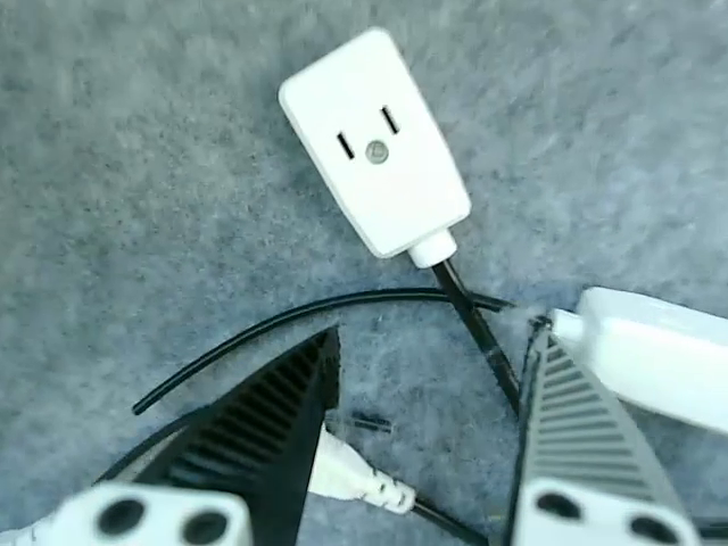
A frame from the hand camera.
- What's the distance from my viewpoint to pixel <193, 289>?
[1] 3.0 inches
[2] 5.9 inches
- 2
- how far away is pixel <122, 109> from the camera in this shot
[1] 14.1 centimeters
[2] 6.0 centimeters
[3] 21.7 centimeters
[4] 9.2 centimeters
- 1
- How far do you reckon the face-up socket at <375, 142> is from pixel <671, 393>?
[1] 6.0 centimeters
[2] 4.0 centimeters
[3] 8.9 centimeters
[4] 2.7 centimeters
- 3
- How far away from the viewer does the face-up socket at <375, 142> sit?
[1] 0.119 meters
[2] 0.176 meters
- 1
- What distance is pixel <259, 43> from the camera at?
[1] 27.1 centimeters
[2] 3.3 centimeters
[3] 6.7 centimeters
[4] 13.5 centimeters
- 4
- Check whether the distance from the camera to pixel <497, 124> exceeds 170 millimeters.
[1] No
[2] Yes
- 1
